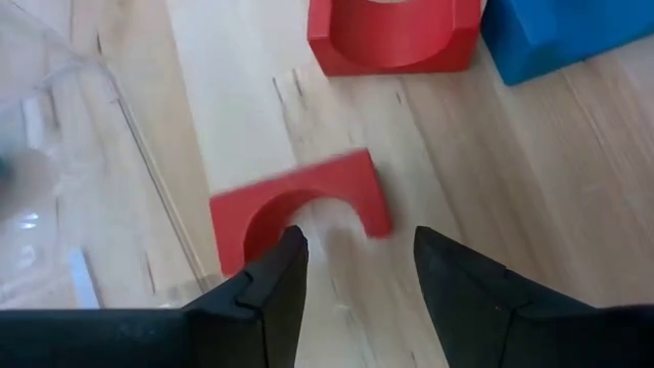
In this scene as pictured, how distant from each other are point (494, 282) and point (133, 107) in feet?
0.595

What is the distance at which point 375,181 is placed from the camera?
0.110 m

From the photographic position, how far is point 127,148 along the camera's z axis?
168 millimetres

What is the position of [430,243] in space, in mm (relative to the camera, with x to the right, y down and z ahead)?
(28, 16, 91)

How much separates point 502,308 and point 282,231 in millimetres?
95

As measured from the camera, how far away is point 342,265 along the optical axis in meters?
0.135

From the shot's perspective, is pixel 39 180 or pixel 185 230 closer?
pixel 185 230

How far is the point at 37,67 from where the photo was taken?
0.625 feet

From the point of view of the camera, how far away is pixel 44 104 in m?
0.185

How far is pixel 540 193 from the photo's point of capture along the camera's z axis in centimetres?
12.3

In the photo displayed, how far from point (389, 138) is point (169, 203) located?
108 mm

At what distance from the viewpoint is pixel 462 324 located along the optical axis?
76mm

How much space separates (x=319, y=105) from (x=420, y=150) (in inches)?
1.91

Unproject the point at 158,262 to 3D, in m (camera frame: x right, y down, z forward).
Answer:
(-0.080, 0.035, 0.154)

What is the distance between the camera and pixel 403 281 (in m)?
0.129

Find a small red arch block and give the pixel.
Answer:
[300, 200]

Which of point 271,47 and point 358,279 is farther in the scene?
point 271,47

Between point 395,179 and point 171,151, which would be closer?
point 395,179
